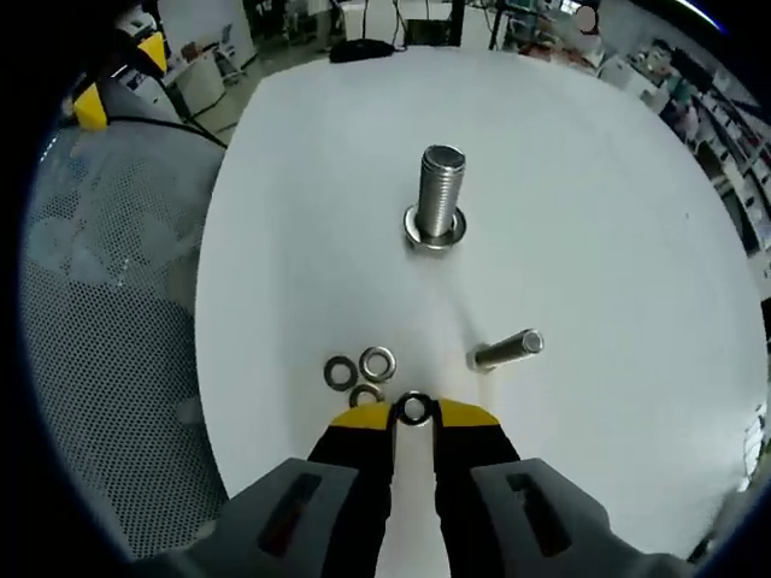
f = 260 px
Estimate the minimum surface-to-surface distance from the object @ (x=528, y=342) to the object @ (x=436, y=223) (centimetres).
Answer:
5.5
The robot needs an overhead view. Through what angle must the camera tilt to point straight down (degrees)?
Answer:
21
